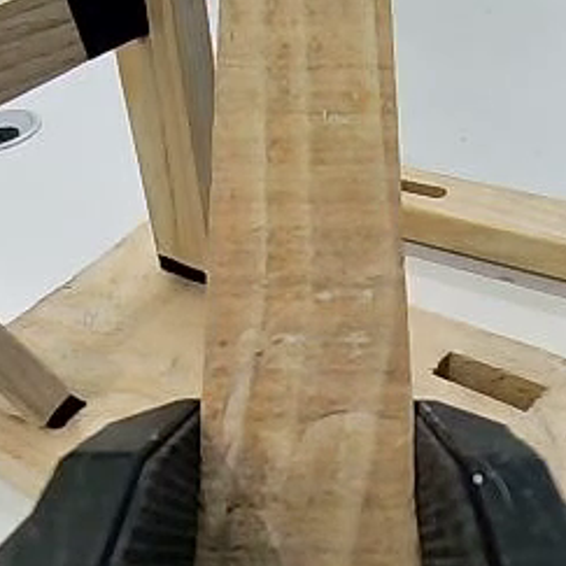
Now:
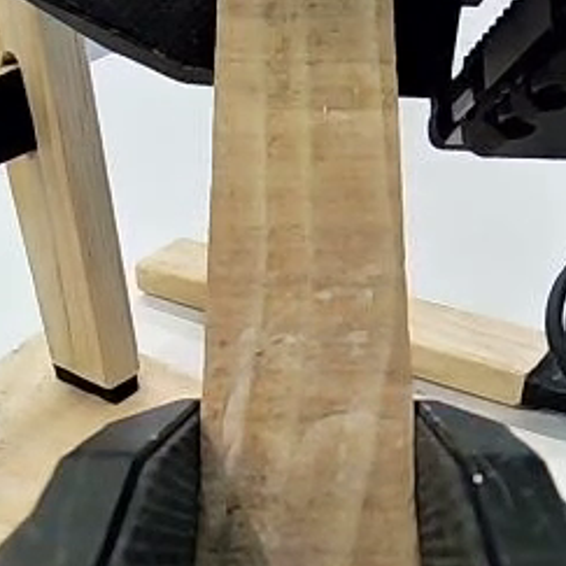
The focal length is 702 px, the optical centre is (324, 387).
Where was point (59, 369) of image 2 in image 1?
[163, 259]
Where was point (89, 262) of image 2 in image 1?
[198, 146]
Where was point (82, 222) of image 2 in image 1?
[192, 105]
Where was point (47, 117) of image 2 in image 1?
out of view
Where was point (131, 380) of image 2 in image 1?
hidden
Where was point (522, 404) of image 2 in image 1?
out of view
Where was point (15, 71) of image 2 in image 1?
out of view
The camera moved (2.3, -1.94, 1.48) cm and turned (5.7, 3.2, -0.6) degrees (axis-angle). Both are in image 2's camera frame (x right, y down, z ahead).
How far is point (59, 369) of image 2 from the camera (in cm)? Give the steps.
In image 1: (163, 259)
Lens distortion: small
Without the rotation = (163, 259) rotated by (-5.7, -3.2, 0.6) degrees = (125, 327)
Parallax in x = 125 - 59 = 66 px
Pixels from centre = 125 - 324 = -199 px
Depth = (focal length * move right - pixels from centre * move ahead) / parallax = (702 * 2.3 - (-199) * 1.48) / 66 = (1614.6 - (-294.52)) / 66 = 1909.12 / 66 = 28.9 cm
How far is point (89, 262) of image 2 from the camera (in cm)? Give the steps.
In image 1: (198, 146)
Lens distortion: small
Without the rotation = (198, 146) rotated by (-5.7, -3.2, 0.6) degrees = (163, 218)
Parallax in x = 163 - 89 = 74 px
Pixels from centre = 163 - 324 = -161 px
Depth = (focal length * move right - pixels from centre * move ahead) / parallax = (702 * 2.3 - (-161) * 1.48) / 74 = (1614.6 - (-238.28)) / 74 = 1852.88 / 74 = 25.0 cm
